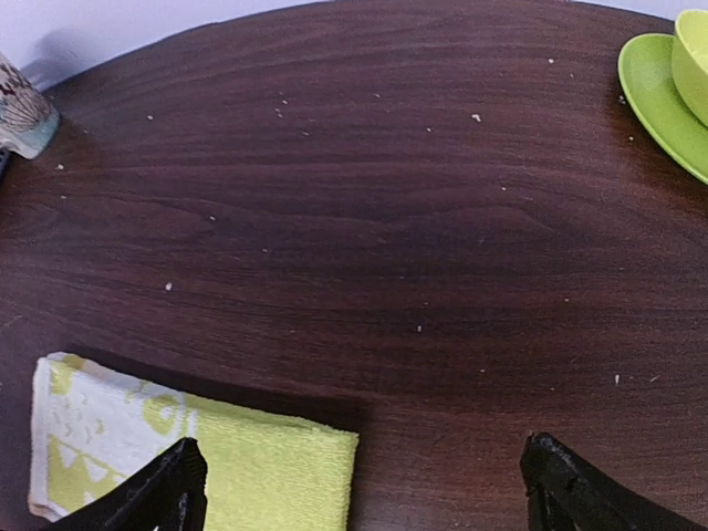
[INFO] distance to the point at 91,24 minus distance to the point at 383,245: 4.6 inches.
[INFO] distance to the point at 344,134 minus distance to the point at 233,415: 2.6 inches.
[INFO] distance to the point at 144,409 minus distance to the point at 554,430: 1.0 inches.
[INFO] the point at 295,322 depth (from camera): 7.7 inches.
